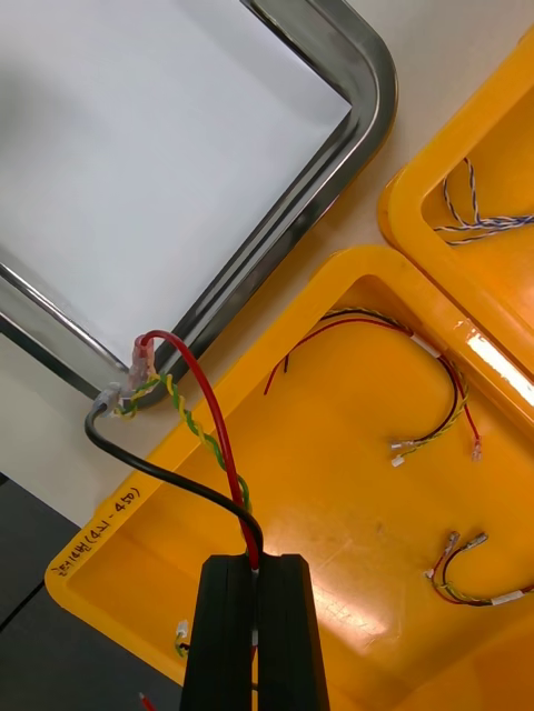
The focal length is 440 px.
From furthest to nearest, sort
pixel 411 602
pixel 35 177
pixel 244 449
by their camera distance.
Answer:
1. pixel 411 602
2. pixel 244 449
3. pixel 35 177

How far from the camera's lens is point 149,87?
0.249 metres

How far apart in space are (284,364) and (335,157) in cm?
13.0

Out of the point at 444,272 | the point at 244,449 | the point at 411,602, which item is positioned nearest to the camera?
the point at 444,272

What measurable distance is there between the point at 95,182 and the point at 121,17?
89mm

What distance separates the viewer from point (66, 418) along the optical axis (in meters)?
0.324

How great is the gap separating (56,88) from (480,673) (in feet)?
1.695

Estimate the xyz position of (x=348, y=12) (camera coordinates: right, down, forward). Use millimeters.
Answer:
(43, -163, 206)

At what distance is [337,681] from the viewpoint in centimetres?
38.1

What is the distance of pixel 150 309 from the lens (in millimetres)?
289

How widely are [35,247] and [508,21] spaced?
0.301 m

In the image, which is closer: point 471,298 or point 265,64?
point 471,298

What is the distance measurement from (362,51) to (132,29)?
128 mm

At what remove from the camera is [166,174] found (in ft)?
0.862

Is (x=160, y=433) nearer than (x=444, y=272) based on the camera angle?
No

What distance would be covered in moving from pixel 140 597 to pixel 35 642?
1.321 m

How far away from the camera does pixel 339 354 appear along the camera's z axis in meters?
0.291

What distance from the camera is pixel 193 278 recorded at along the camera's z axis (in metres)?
0.281

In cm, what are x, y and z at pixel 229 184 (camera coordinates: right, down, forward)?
(-1.7, -10.2, 26.2)

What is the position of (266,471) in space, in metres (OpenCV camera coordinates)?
(0.007, 0.085, 0.321)

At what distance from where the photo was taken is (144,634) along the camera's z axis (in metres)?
0.301

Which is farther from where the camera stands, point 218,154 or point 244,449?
point 244,449

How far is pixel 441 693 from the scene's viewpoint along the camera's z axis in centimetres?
36.3
